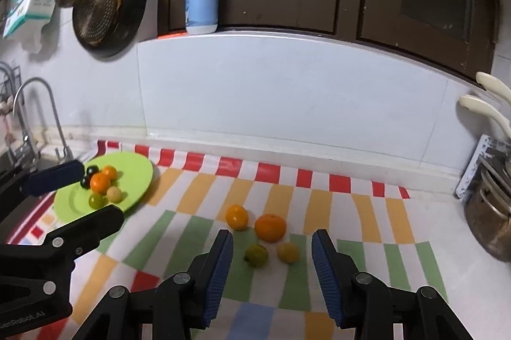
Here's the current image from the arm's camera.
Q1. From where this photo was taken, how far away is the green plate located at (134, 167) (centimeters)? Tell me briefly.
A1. Its depth is about 39.0 centimetres.

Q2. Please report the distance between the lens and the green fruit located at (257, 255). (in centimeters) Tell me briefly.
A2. It's about 25.4 centimetres away.

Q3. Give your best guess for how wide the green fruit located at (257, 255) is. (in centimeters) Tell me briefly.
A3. Probably around 2.9 centimetres.

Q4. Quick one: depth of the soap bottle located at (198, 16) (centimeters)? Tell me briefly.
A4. The depth is 30.6 centimetres.

